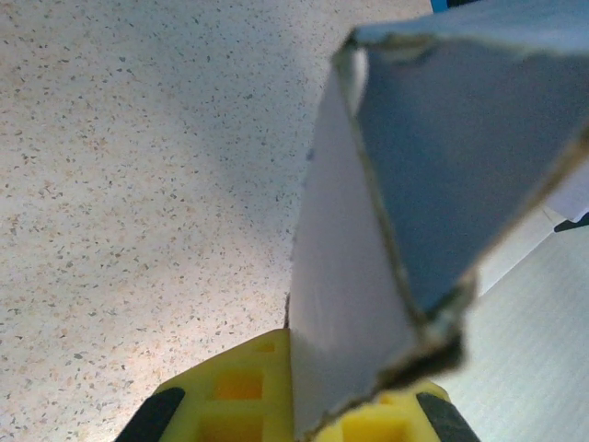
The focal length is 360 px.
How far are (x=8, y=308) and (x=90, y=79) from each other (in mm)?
156

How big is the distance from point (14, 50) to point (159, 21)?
0.341ft

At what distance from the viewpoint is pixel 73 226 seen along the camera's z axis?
230 millimetres

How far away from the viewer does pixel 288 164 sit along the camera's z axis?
0.35 metres

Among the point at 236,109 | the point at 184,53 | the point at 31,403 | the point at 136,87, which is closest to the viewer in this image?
the point at 31,403

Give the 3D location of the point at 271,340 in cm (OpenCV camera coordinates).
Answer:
(-0.5, 2.8, 8.3)

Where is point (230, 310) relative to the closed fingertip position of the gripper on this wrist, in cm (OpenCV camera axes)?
(-5.4, 4.0, 20.1)

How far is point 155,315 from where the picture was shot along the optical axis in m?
0.26

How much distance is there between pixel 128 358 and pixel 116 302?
3.9cm

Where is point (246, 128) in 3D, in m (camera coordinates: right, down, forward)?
(-0.043, -0.083, 0.322)

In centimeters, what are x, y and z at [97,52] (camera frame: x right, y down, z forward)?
(-13.9, -11.8, 25.0)

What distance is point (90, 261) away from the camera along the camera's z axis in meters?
0.23

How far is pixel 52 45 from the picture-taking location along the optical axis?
233 mm

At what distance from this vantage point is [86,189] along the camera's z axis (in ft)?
0.78

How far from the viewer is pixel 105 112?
24.9 centimetres

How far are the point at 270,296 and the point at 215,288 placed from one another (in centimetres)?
5.4

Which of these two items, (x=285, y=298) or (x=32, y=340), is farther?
(x=285, y=298)

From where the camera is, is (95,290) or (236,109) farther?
(236,109)

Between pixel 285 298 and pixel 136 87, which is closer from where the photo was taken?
pixel 136 87

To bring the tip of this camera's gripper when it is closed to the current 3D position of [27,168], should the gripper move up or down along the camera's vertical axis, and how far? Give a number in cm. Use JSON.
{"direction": "up", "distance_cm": 6.6}

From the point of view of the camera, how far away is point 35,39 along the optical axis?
22.7cm

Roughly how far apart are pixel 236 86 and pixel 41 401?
0.27 m

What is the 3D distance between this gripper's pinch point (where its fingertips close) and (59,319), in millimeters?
197

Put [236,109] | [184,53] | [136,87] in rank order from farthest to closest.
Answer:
[236,109]
[184,53]
[136,87]

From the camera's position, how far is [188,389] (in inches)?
2.48

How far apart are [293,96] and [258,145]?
2.88 inches

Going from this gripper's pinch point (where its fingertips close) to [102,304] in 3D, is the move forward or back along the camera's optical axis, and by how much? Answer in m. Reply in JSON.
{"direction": "forward", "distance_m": 0.144}
